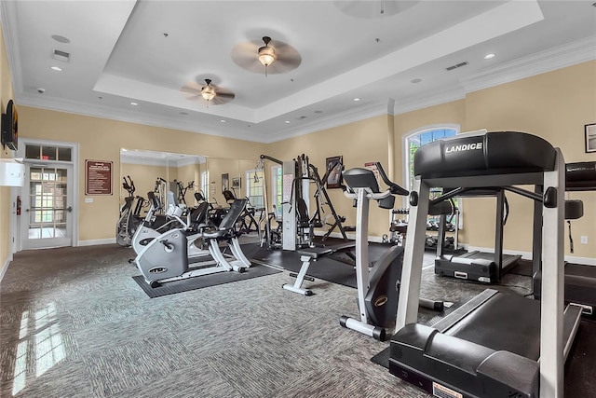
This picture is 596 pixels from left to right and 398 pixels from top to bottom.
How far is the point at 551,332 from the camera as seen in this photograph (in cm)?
131

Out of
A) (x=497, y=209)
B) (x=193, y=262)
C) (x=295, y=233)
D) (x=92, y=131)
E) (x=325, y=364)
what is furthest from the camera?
(x=92, y=131)

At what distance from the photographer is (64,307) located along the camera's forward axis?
2.97 metres

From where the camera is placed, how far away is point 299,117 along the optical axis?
8.24m

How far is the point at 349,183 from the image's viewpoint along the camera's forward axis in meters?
2.39

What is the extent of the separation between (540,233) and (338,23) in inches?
156

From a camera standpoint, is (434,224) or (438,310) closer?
(438,310)

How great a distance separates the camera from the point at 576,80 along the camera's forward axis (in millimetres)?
4531

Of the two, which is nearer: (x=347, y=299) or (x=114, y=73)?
(x=347, y=299)

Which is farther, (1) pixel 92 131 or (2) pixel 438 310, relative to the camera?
(1) pixel 92 131

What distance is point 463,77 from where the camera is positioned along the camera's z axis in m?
5.56

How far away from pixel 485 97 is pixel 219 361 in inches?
243

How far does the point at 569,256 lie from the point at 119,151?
9597 mm

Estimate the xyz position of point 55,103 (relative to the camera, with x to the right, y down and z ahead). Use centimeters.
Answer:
(-554, -217, 657)

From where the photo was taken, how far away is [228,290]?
3.48m

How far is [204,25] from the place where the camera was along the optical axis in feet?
14.6

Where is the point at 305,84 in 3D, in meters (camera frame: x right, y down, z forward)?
(0.19, -2.74, 6.87)

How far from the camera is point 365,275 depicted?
7.70 ft

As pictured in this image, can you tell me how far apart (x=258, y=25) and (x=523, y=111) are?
4.72 m

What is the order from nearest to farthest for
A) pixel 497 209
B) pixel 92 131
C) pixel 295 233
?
pixel 497 209
pixel 295 233
pixel 92 131

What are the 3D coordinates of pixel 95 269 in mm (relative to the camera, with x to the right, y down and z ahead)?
(-3208, 1121, 4555)

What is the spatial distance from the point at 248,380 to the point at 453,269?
10.5 feet

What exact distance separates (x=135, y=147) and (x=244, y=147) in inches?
132
